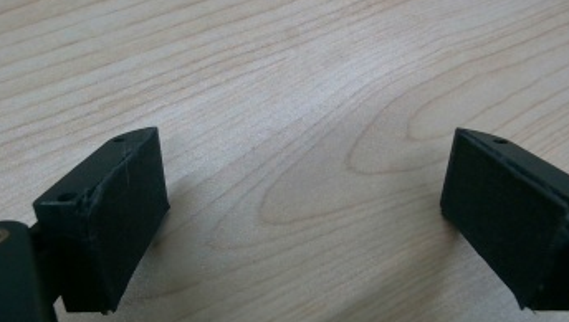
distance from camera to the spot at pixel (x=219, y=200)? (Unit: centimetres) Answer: 10.2 cm.
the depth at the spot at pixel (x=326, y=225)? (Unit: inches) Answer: 3.9 in.
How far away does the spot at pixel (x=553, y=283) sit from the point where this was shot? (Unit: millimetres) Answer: 65 mm.
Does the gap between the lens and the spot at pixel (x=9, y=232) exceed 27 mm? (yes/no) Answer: Yes.
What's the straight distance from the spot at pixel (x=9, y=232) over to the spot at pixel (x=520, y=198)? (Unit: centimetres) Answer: 9.4 cm.
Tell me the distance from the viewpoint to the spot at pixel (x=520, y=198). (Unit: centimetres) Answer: 6.9 cm.
